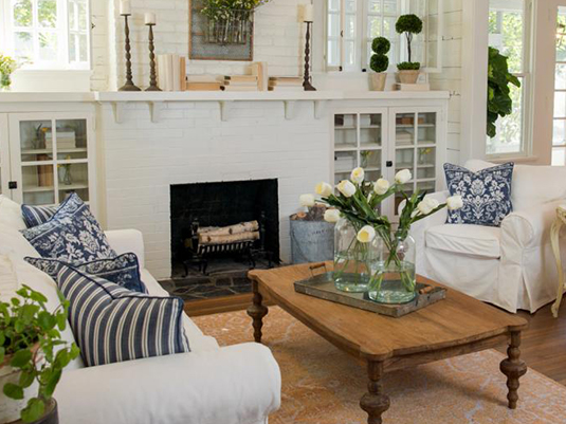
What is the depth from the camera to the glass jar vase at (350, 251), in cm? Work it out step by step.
Opposite edges: (347, 219), (345, 291)
Real span across the view ≈ 33.7 cm
Apparent span = √((347 − 345)² + (291 − 219)²) = 72 px
Focal length ≈ 710 px
Distance from the camera = focal length × real span / apparent span = 710 × 33.7 / 72 = 332.3 cm
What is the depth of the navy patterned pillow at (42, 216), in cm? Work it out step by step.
Opposite edges: (21, 207), (59, 208)
Real span across the view ≈ 18.0 cm
Apparent span = √((59 − 21)² + (208 − 207)²) = 38 px
Distance from the camera = focal length × real span / apparent span = 710 × 18.0 / 38 = 336.3 cm
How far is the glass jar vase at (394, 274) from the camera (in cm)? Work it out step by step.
Opposite edges: (379, 235), (379, 303)
Real span across the view ≈ 30.1 cm
Apparent span = 303 − 235 = 68 px
Distance from the camera = focal length × real span / apparent span = 710 × 30.1 / 68 = 314.3 cm
